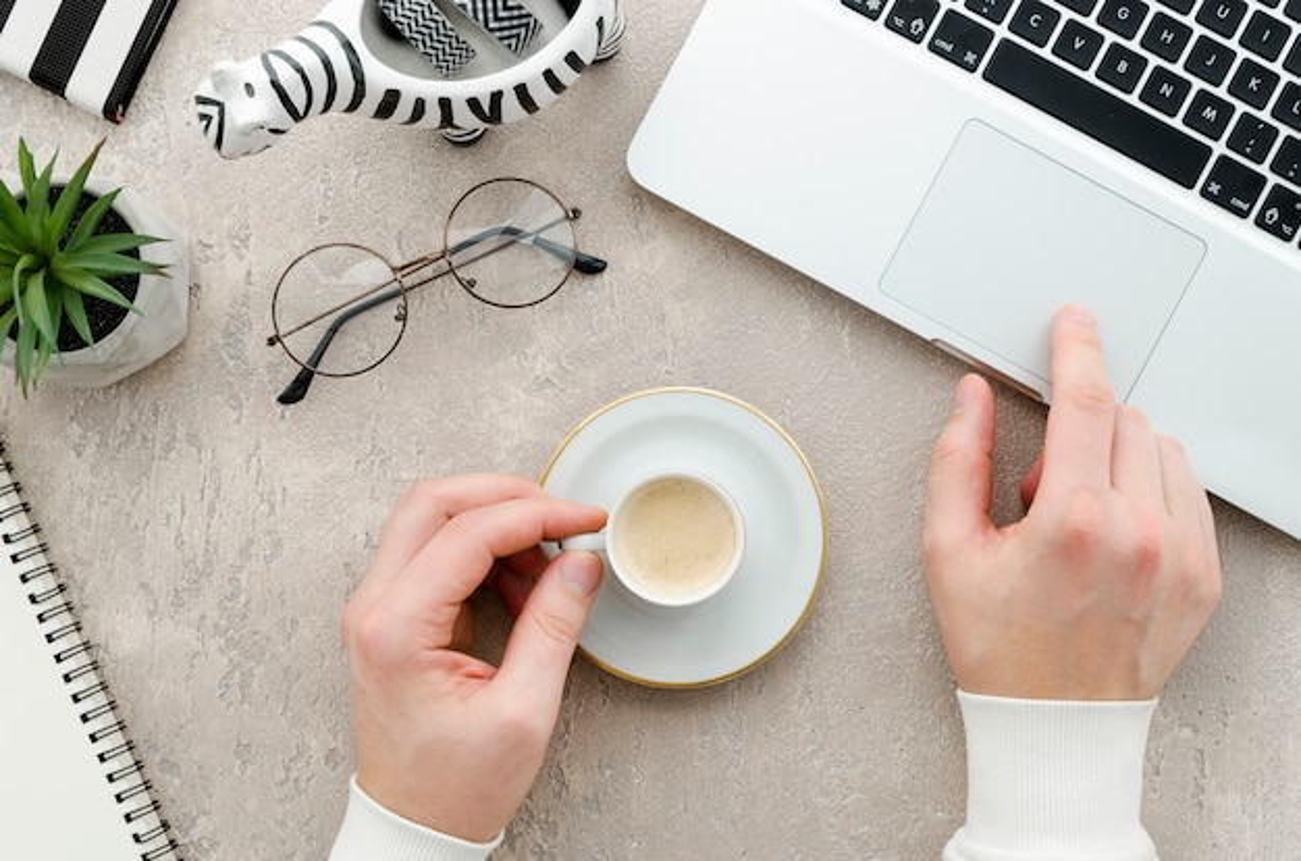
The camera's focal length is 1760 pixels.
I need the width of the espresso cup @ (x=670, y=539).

About 5.2 centimetres

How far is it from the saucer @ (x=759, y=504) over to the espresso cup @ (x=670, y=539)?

About 4.1 centimetres

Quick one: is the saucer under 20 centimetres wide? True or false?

True

